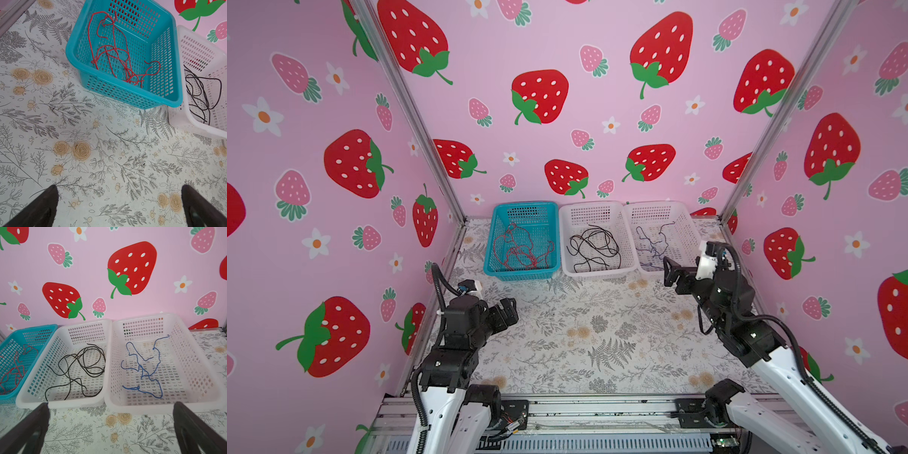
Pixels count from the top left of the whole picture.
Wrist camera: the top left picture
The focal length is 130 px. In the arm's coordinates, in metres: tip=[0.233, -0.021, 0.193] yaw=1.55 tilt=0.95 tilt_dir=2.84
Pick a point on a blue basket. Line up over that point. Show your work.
Blue basket: pixel (121, 94)
Spot straight below the gripper: (84, 186)
Gap right in the image ~ 0.058 m
Gap up in the image ~ 0.184 m
Image right, in the arm's axes = (cos(yaw), sin(yaw)) = (cos(1.55), sin(1.55)) = (0.021, 1.000)
Image up, in the arm's axes = (-sin(yaw), cos(yaw)) = (-1.000, 0.021)
Move = gap right * image right + gap up * image up = 0.058 * (0.021, 1.000) + 0.184 * (-1.000, 0.021) = (-0.183, 0.062) m
Target = tip + move = (0.233, -0.021) + (-0.183, 0.062) = (0.050, 0.041) m
Length of the move = sqrt((-0.183)**2 + 0.062**2) = 0.193 m
Lined up before the move (within 0.02 m)? 0.193 >= 0.02, so no
